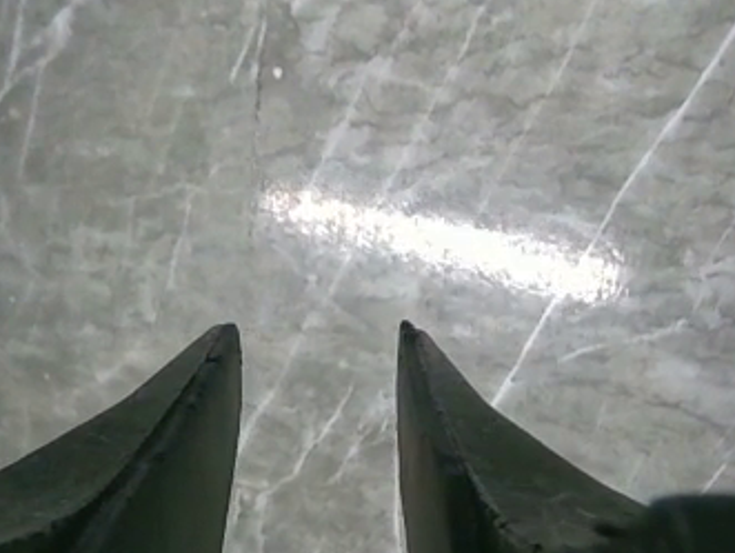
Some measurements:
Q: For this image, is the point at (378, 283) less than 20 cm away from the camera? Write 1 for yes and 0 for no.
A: 0
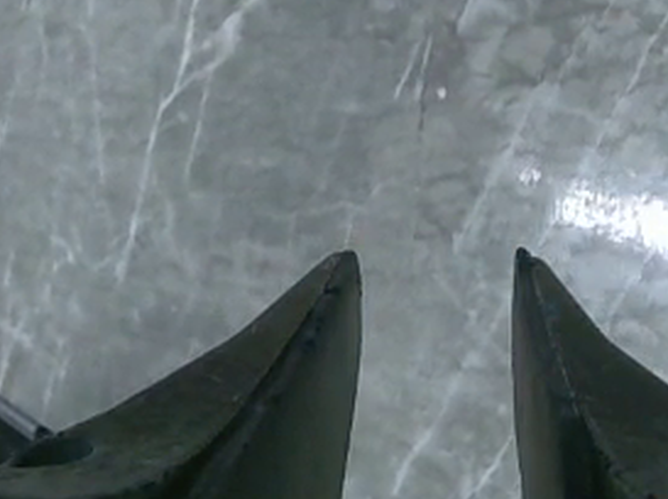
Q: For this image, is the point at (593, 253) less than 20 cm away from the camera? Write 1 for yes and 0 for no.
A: 0
